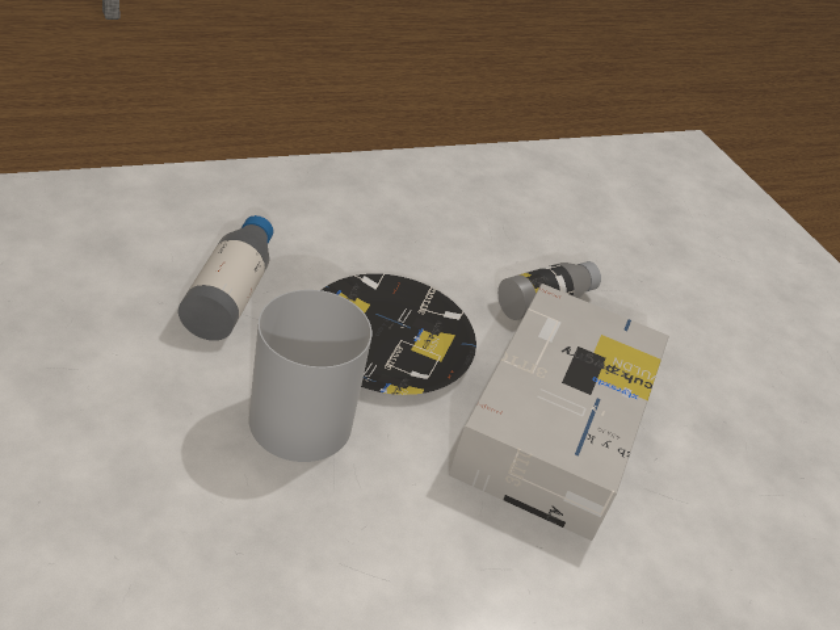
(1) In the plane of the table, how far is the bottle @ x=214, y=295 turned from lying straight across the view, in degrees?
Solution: 78 deg
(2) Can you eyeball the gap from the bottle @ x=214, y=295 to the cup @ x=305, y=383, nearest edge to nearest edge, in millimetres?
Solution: 60mm
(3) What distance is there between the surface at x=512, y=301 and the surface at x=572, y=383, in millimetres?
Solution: 157mm
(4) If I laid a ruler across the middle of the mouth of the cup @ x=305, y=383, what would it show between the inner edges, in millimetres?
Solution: 84mm
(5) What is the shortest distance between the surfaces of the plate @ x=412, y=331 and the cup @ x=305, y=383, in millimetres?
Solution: 11mm
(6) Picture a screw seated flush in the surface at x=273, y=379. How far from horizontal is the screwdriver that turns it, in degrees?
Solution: 0 deg
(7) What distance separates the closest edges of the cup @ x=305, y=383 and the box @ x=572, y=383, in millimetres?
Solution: 87mm
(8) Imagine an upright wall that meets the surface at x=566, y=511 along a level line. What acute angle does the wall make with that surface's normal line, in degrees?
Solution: 90 deg
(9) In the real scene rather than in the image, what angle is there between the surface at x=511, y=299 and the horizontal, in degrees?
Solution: 90 deg
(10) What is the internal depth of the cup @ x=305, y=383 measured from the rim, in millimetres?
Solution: 103mm
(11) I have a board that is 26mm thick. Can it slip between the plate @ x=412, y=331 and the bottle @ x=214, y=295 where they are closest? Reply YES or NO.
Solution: YES
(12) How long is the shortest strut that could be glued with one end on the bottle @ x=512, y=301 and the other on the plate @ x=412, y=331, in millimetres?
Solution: 49mm
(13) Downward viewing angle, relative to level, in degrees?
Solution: 41 deg
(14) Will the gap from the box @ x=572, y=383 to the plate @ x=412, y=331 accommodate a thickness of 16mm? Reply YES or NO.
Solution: YES
